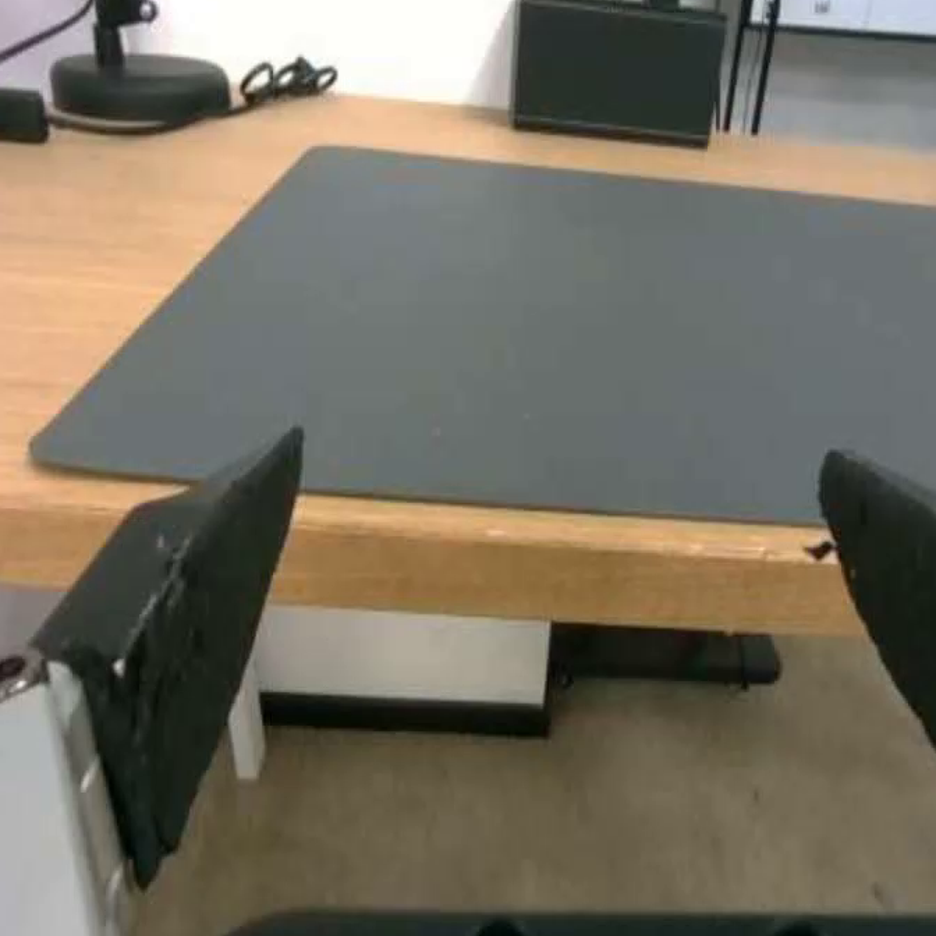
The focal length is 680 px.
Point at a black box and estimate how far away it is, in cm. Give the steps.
Position in the image: (602, 67)
Edge pixels: (514, 57), (717, 79)
Size in the image = √((717 - 514)² + (79 - 57)²) = 204 px
Actual size ≈ 20.3 cm
Depth = focal length × actual size / size in the image = 680 × 20.3 / 204 = 67.7 cm
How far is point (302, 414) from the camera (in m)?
0.27
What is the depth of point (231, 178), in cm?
48.6
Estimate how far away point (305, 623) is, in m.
1.12
